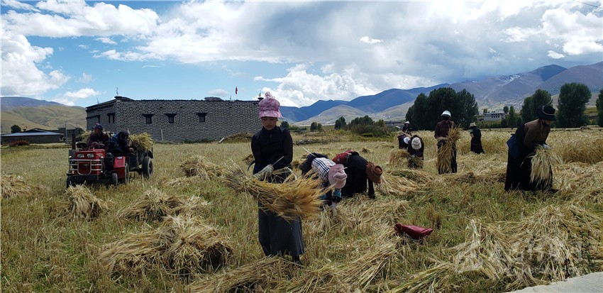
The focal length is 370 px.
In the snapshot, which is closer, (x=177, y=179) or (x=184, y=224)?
(x=184, y=224)

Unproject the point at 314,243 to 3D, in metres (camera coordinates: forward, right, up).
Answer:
(4.08, 0.14, -1.07)

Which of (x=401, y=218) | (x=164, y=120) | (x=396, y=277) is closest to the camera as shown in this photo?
(x=396, y=277)

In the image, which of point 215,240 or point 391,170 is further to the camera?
point 391,170

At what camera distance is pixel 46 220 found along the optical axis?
5.19 m

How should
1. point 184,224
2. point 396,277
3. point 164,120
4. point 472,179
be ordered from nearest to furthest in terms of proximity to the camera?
point 396,277, point 184,224, point 472,179, point 164,120

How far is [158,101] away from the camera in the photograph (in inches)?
1483

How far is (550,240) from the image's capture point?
356cm

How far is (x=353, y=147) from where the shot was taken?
1975cm

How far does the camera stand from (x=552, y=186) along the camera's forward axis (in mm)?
6422

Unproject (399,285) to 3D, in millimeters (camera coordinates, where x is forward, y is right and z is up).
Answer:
(3129, 820, -1168)

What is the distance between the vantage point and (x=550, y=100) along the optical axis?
71.6 meters

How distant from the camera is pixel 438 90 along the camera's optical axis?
228ft

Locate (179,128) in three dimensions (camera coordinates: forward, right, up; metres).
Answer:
(38.94, -12.80, 1.85)

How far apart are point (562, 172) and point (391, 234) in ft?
16.7

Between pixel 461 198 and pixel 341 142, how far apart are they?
23.1m

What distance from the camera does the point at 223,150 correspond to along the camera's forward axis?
19.7 meters

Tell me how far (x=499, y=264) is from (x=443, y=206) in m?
2.51

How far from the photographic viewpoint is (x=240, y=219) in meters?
5.21

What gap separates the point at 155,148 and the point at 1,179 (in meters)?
16.5

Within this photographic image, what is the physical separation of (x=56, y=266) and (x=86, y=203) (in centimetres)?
215

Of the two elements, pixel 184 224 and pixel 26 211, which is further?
pixel 26 211

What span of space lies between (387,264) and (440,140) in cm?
623
